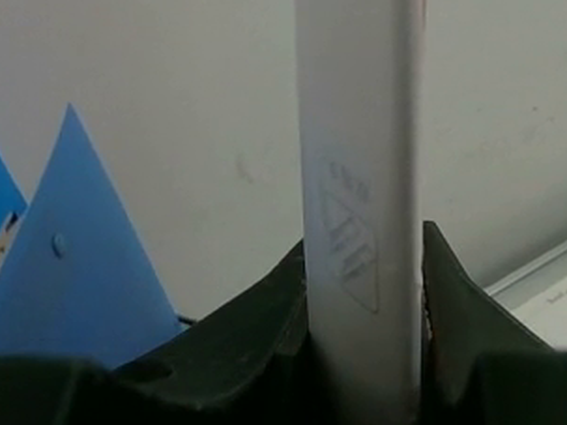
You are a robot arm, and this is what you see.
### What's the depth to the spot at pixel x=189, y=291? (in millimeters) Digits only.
553

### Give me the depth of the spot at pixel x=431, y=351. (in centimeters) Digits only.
8.3

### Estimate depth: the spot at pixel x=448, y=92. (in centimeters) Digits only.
59.1

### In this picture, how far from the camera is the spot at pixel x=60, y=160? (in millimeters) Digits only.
289

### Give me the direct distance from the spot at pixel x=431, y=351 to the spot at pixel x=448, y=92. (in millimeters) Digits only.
534

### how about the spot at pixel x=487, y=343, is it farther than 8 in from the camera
no

